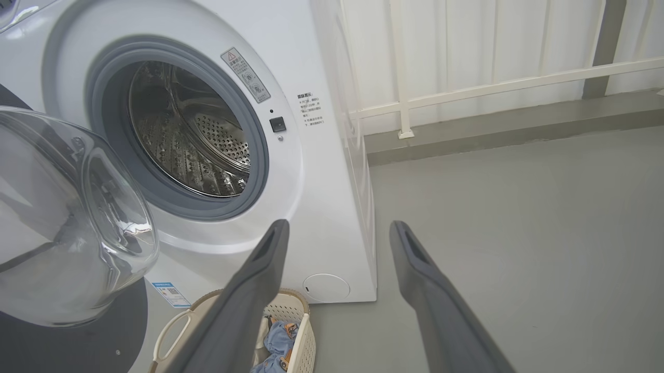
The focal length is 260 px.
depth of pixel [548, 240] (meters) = 0.613
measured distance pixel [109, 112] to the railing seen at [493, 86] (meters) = 1.183
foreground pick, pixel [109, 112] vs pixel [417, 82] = pixel [109, 112]
